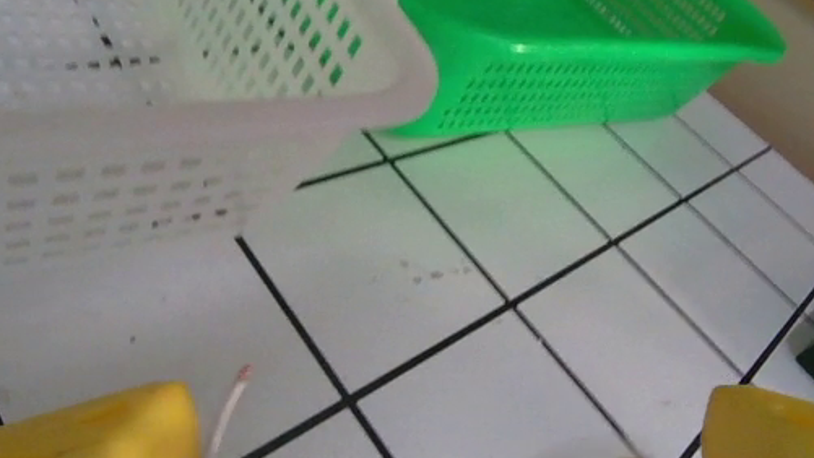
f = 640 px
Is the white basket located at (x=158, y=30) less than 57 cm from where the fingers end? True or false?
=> true
